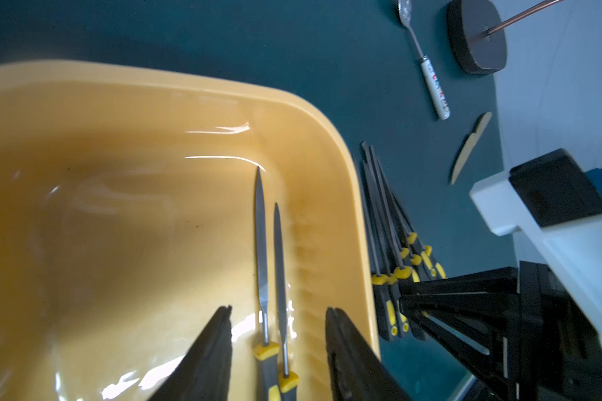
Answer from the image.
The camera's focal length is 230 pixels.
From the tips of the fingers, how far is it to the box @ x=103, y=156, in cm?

11.7

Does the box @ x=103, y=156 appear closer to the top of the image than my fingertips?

Yes.

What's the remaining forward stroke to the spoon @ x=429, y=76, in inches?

10.7

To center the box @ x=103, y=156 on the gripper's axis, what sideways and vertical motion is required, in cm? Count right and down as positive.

[-9.2, -5.3]

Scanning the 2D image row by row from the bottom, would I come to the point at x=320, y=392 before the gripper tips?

Yes.

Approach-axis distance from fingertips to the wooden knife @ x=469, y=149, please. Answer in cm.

28.9

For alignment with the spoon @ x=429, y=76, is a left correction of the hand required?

No.

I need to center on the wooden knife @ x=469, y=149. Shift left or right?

right

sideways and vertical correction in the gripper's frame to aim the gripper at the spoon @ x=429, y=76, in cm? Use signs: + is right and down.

[19.6, -8.5]

